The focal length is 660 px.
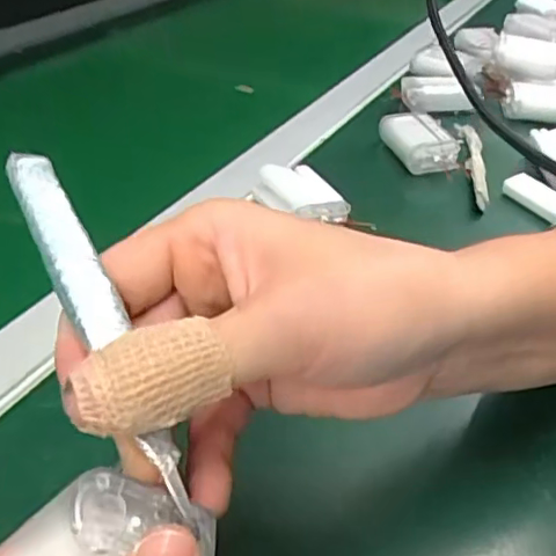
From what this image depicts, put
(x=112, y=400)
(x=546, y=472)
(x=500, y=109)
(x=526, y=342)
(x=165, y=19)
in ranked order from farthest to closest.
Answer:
(x=165, y=19) → (x=500, y=109) → (x=546, y=472) → (x=526, y=342) → (x=112, y=400)

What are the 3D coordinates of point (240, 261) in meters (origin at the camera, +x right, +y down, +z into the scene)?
(-0.010, -0.005, 0.183)

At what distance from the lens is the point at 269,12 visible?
81.4 cm

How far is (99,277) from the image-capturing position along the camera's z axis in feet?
0.581

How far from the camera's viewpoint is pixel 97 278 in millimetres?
177

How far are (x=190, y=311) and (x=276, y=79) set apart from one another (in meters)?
0.885

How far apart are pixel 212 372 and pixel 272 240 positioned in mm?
45

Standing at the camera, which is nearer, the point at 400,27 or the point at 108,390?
the point at 108,390

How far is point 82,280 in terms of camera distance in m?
0.175

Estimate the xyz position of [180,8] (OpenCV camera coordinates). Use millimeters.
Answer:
(-124, -344, 847)

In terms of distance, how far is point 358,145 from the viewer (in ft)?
1.647

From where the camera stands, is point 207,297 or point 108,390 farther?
point 207,297

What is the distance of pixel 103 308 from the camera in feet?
0.569

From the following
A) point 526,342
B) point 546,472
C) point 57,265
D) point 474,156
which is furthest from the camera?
point 474,156

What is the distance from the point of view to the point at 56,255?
0.584ft

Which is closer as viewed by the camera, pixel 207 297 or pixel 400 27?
pixel 207 297

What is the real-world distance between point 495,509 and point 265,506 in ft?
0.340

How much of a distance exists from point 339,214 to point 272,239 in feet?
0.693

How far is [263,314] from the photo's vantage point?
0.162m

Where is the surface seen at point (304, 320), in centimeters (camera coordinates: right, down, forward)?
(0.7, 1.1, 16.3)

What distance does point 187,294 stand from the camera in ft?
0.633

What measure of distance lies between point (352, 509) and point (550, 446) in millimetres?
92

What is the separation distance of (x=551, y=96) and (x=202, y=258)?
0.473 meters
